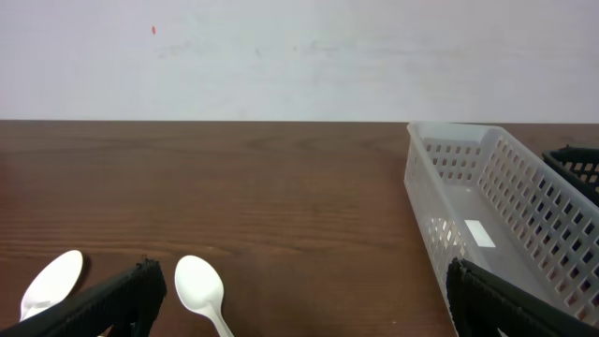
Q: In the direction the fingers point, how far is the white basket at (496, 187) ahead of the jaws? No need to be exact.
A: ~27 centimeters
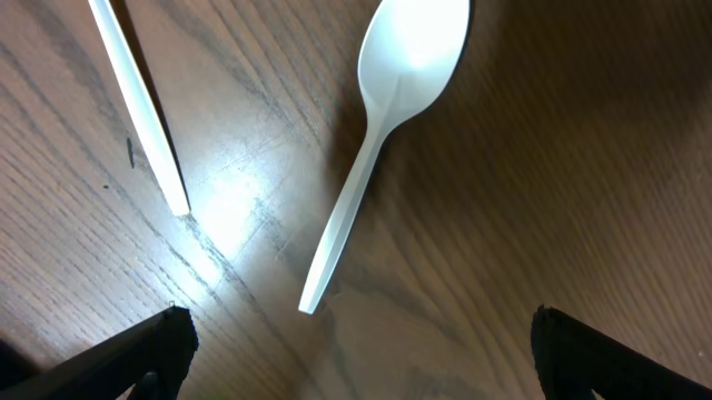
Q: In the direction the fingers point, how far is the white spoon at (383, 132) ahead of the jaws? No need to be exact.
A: ~9 centimeters
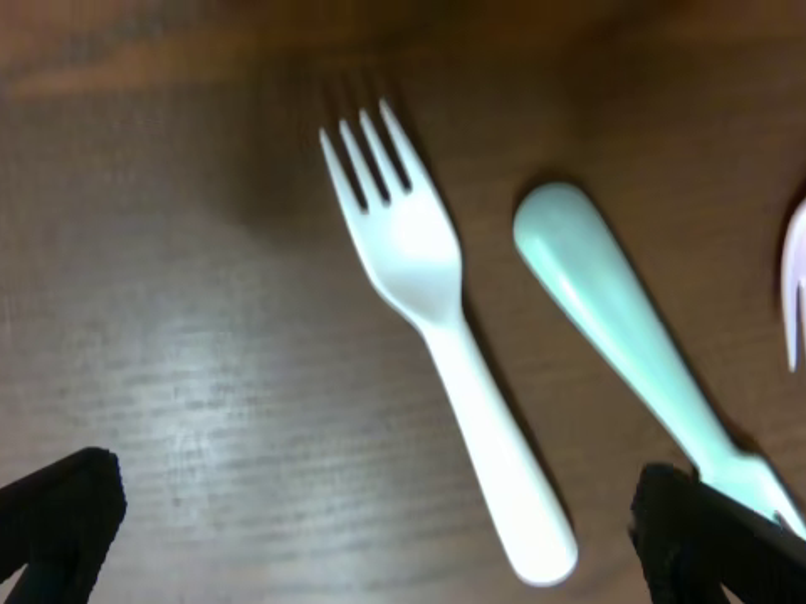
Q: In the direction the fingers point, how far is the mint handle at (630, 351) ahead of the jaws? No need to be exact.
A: ~7 centimeters
